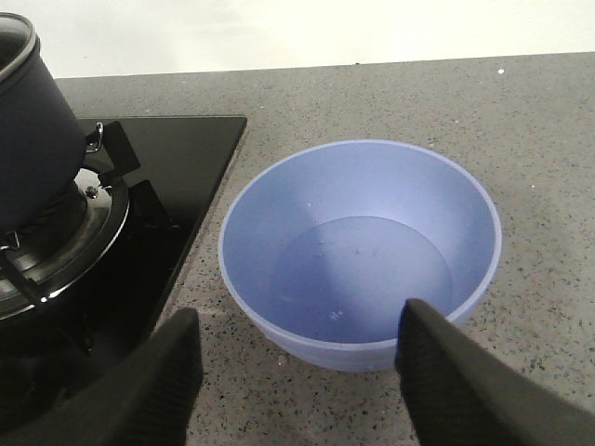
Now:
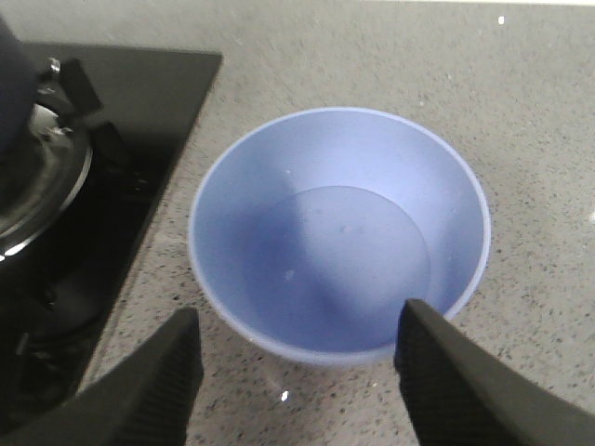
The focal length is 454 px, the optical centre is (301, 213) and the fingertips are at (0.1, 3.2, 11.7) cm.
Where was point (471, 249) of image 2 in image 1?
[486, 258]
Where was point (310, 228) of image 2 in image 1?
[332, 255]
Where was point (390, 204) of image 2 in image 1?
[407, 229]
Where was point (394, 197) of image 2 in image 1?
[411, 222]
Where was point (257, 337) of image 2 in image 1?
[284, 336]
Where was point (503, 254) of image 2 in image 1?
[524, 271]
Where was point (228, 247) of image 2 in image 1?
[255, 274]
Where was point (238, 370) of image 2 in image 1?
[268, 392]
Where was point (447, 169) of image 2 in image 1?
[456, 185]
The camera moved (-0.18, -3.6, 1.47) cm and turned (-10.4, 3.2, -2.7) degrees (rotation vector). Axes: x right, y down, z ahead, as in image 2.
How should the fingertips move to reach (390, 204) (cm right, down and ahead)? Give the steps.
In image 1: (407, 229)
Lens distortion: small
With the camera's turn undone = (407, 229) rotated by (10.4, -3.2, 2.7) degrees = (382, 151)
Disparity in y = 151 − 204 = -53 px
Pixels from centre = 151 − 213 = -62 px
Depth = (focal length × move down − pixels from centre × move ahead) / disparity = (454 × (-3.6) − (-62) × 1.47) / (-53) = (-1634.4 − (-91.14)) / (-53) = -1543.26 / (-53) = 29.1 cm
Right of the camera = (x − centre x) × depth / focal length = (390 − 301) × 29.1 / 454 = 5.7 cm
Down from the camera = (y − centre y) × depth / focal length = (204 − 213) × 29.1 / 454 = -0.6 cm
From the fingertips = (right, down, depth) − fingertips = (5.7, -0.6, 29.1) − (0.1, 3.2, 11.7) = (5.6, -3.8, 17.4) cm
Between the fingers? no
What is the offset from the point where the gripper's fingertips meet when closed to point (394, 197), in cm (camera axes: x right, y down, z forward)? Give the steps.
In image 1: (411, 222)
Lens distortion: small
With the camera's turn undone = (411, 222) rotated by (10.4, -3.2, 2.7) degrees = (387, 144)
Disparity in y = 144 − 197 = -53 px
Pixels from centre = 144 − 213 = -69 px
Depth = (focal length × move down − pixels from centre × move ahead) / disparity = (454 × (-3.6) − (-69) × 1.47) / (-53) = (-1634.4 − (-101.43)) / (-53) = -1532.97 / (-53) = 28.9 cm
Right of the camera = (x − centre x) × depth / focal length = (394 − 301) × 28.9 / 454 = 5.9 cm
Down from the camera = (y − centre y) × depth / focal length = (197 − 213) × 28.9 / 454 = -1.0 cm
From the fingertips = (right, down, depth) − fingertips = (5.9, -1.0, 28.9) − (0.1, 3.2, 11.7) = (5.8, -4.2, 17.2) cm
Between the fingers? no
